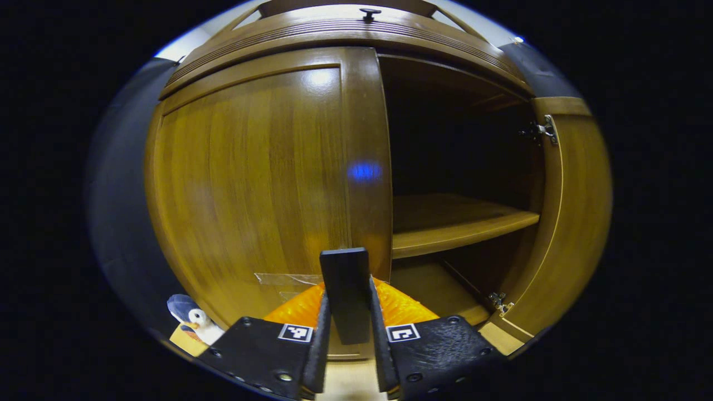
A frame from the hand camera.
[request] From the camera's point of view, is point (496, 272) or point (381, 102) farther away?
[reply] point (496, 272)
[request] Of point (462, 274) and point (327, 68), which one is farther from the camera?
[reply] point (462, 274)
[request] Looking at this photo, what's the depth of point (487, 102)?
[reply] ~191 mm
